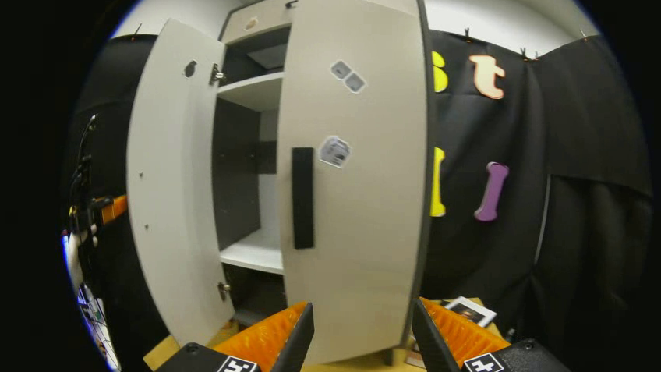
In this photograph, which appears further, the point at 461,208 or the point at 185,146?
the point at 461,208

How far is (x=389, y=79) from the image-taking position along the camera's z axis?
0.376m

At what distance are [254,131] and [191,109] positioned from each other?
0.306 meters

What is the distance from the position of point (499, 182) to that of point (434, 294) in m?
0.676

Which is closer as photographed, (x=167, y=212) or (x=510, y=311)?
(x=167, y=212)

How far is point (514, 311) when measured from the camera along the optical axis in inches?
30.90

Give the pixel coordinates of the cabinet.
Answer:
[261,253]

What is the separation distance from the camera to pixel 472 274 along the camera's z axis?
2.902ft

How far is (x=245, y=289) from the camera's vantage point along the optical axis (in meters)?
0.666

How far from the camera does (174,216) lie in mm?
447

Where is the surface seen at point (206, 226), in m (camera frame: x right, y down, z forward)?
(-0.325, 0.102, 0.537)

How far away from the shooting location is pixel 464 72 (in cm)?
81.4

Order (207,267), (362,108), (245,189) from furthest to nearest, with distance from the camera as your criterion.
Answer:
(245,189), (207,267), (362,108)

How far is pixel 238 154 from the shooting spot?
68.0 centimetres

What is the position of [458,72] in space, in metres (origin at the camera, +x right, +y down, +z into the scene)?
(0.548, -0.628, 0.822)

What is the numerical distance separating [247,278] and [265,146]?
509 mm

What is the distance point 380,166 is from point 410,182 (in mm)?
63

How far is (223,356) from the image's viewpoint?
0.061 meters
